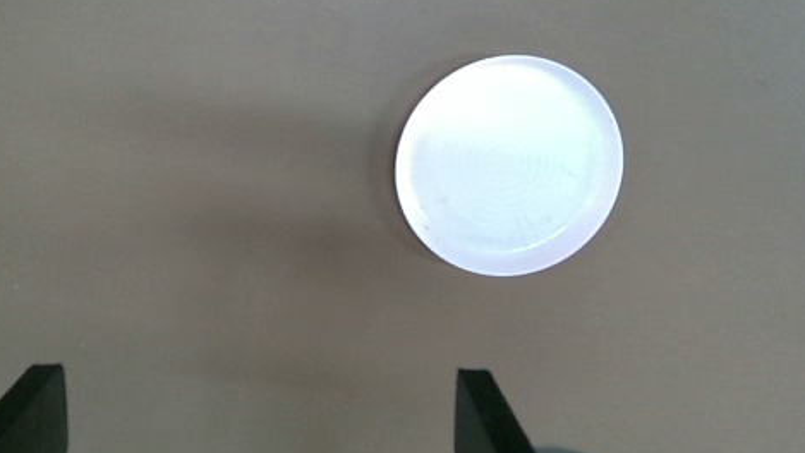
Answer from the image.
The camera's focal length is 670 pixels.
Question: Is the white plate seen at [510, 148] further left than the gripper is? Return JSON.
Answer: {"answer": false}

Question: Forward distance along the gripper's axis, fingertips to the white plate seen at [510, 148]? Report lengths in metres. Return JSON.
Answer: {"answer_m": 0.389}

Question: On the wrist camera, does the arm need to shift up or down to be pointed dead at the white plate seen at [510, 148]? Return JSON.
Answer: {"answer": "up"}

